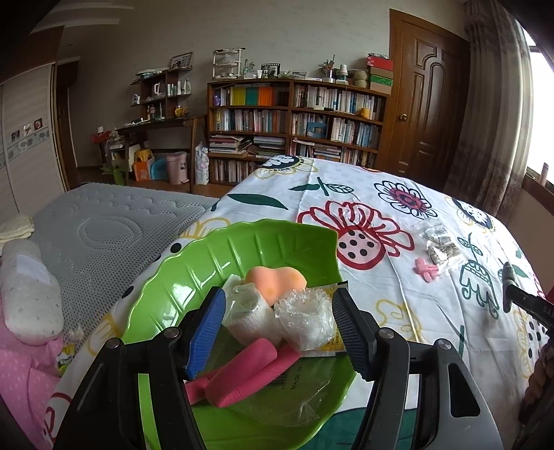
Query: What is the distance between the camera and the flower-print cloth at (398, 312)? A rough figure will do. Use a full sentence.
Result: The flower-print cloth at (398, 312) appears at a camera distance of 0.2 m.
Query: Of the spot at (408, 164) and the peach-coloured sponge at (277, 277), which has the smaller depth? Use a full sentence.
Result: Of the spot at (408, 164) and the peach-coloured sponge at (277, 277), the camera is closer to the peach-coloured sponge at (277, 277).
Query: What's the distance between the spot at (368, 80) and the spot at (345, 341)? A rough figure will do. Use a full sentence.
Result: The distance of the spot at (368, 80) from the spot at (345, 341) is about 2.0 m.
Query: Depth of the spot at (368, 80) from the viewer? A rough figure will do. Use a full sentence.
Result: From the lens, the spot at (368, 80) is about 1.3 m away.
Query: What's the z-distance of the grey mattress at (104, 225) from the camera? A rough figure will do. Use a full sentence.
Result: The distance from the camera to the grey mattress at (104, 225) is 0.8 m.
